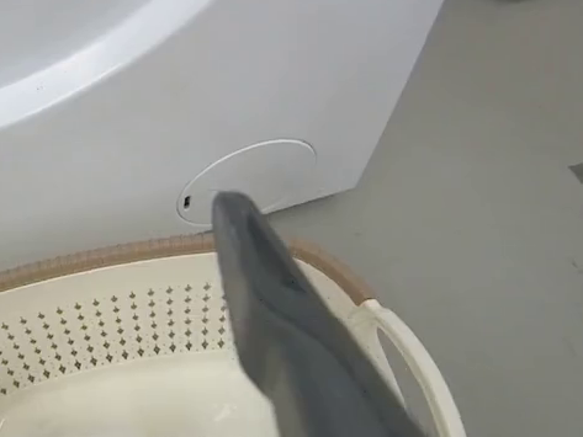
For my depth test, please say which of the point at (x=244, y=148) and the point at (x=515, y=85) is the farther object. point at (x=515, y=85)
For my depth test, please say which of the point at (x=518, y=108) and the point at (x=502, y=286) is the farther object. point at (x=518, y=108)
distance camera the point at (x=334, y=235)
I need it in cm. 58.3
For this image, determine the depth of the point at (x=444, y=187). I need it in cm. 63.0
